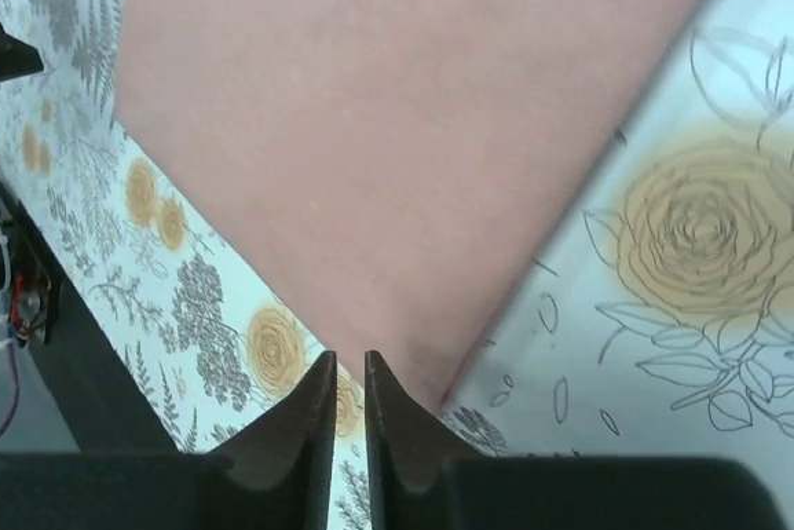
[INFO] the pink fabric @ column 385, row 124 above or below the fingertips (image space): above
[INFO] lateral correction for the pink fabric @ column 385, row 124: 0.4 inches to the right
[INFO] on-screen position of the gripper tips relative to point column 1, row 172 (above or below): below
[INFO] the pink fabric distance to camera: 6.7 inches
